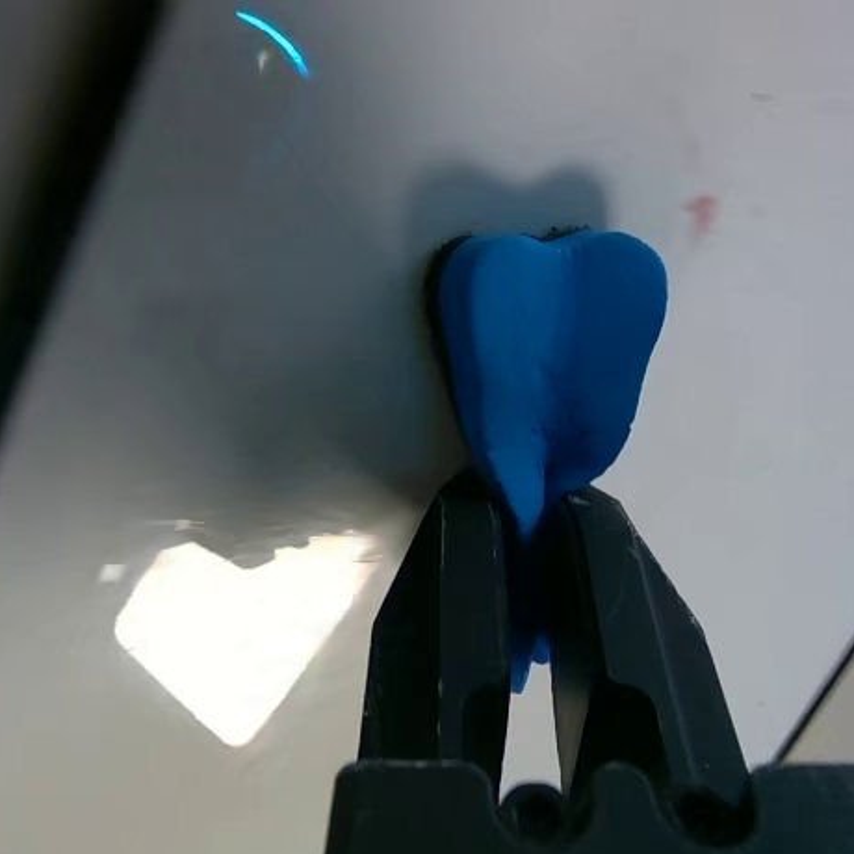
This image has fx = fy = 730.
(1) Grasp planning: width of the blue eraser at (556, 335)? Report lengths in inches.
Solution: About 1.2 inches, judging by the image.
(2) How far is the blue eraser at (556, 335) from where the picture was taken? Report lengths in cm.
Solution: Looks like 10.8 centimeters.
